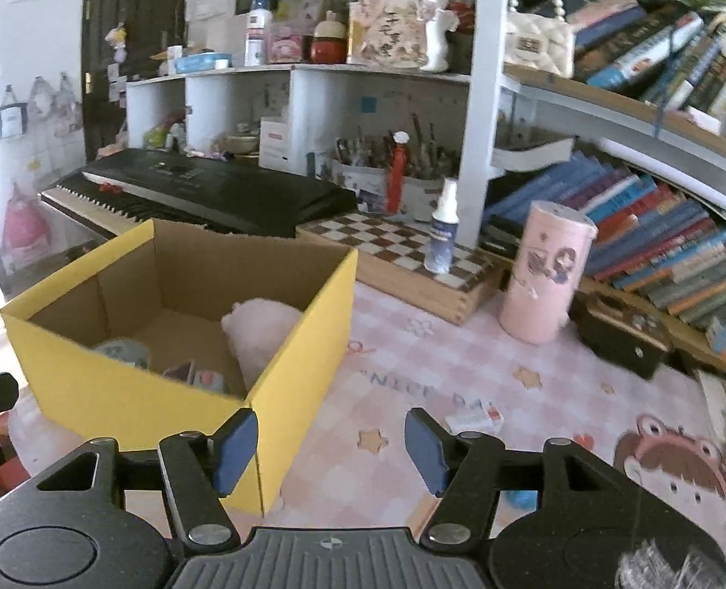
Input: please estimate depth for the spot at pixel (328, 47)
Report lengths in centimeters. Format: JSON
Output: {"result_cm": 65.0}
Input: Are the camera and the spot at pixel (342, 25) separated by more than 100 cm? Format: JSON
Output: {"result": false}
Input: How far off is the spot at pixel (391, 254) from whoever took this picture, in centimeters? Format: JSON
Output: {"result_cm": 53.7}
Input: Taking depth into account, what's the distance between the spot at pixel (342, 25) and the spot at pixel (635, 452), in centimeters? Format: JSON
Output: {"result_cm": 78.8}
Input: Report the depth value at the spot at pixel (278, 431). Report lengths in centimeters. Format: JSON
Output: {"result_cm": 23.6}
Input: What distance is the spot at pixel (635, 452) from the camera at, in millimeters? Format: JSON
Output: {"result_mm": 316}
